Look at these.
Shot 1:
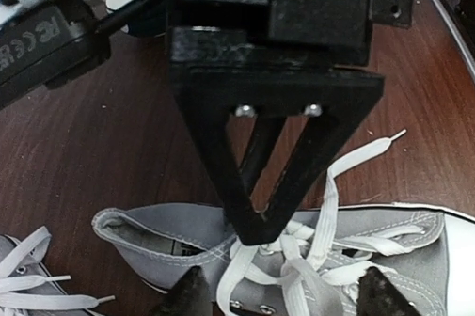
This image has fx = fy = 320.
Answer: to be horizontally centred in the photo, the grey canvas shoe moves left.
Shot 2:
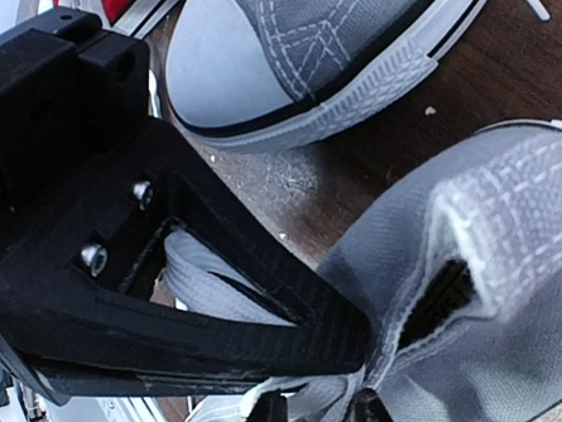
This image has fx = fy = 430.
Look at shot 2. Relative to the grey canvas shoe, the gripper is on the left.
